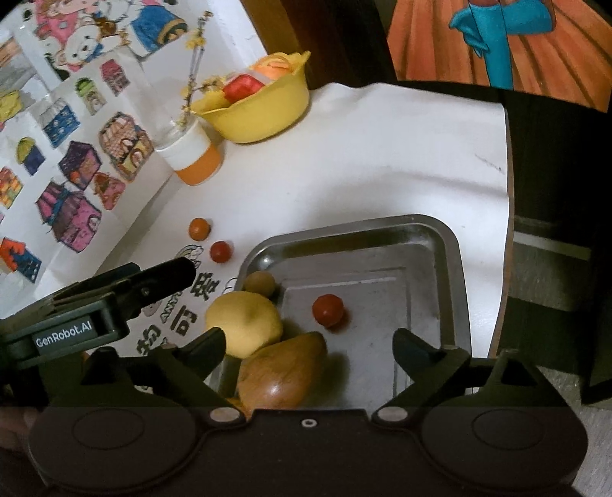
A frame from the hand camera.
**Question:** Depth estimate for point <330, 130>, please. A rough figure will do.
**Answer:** About 40 cm

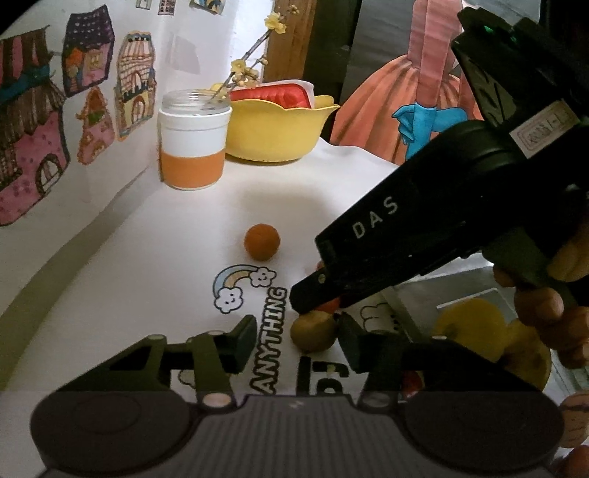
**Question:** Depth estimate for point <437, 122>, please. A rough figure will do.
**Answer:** About 67 cm

